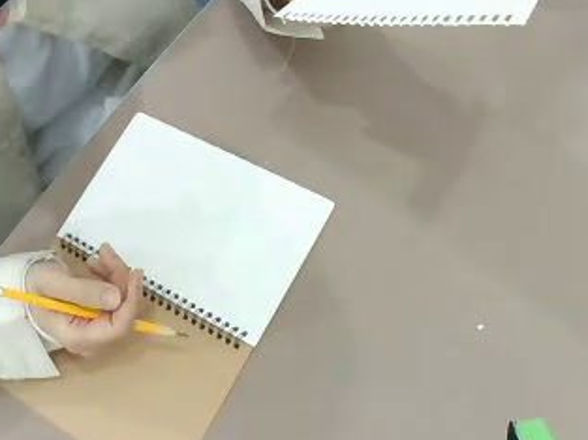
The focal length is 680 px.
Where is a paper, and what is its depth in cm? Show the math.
Pixel: (220, 232)
Endpoints: (156, 292), (232, 156)
Apparent size = √((232 − 156)² + (292 − 156)²) = 156 px
Real size ≈ 13.7 cm
Distance = focal length × real size ÷ apparent size = 680 × 13.7 ÷ 156 = 59.7 cm
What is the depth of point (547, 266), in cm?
53.2
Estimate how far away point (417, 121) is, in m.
0.584
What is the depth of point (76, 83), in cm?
70.2
